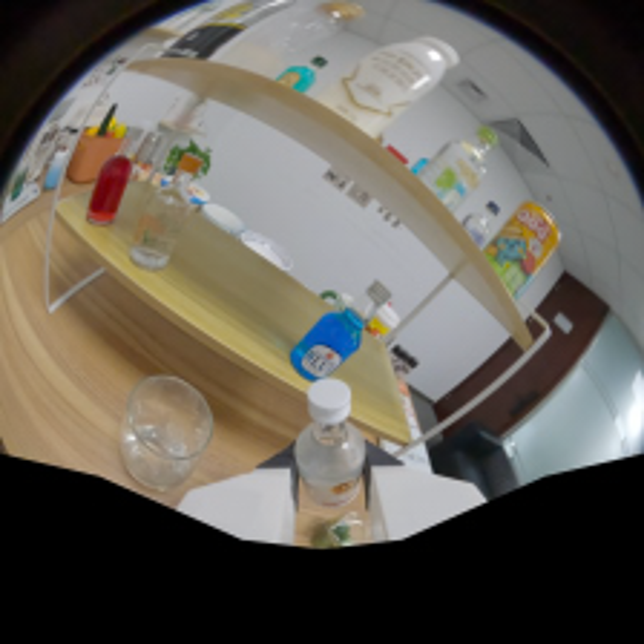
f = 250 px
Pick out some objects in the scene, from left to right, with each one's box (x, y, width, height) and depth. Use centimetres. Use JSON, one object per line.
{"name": "wooden two-tier shelf", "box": [55, 58, 477, 388], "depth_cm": 21.9}
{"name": "clear drinking glass", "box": [121, 377, 92, 115], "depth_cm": 19.3}
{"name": "clear glass bottle", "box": [129, 152, 72, 118], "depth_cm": 14.3}
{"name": "green potted plant", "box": [164, 138, 49, 40], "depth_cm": 96.9}
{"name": "clear glass bottle", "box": [290, 282, 101, 98], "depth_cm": 19.3}
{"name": "white labeled bottle", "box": [293, 380, 72, 126], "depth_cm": 9.7}
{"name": "clear bottle with green cap", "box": [411, 126, 86, 87], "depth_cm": 12.6}
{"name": "clear glass bottle", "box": [463, 201, 37, 46], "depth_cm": 23.4}

